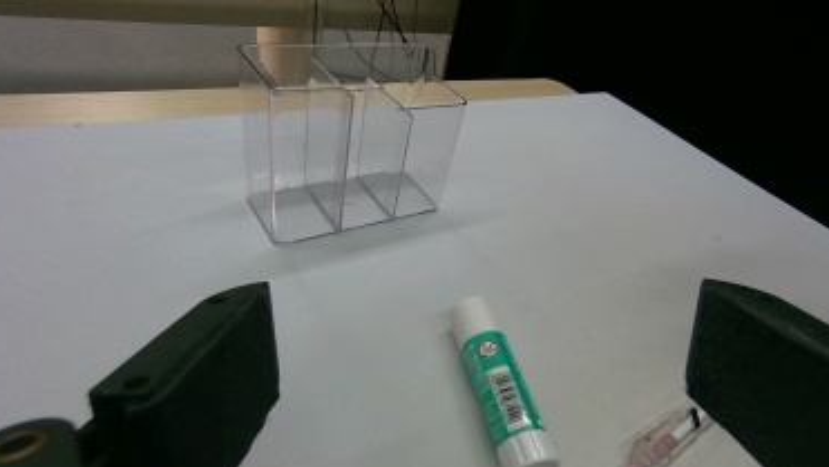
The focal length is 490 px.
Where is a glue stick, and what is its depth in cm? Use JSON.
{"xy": [521, 443], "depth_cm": 20.8}
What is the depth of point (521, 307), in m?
0.31
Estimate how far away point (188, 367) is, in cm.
6.1
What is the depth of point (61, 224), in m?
0.27
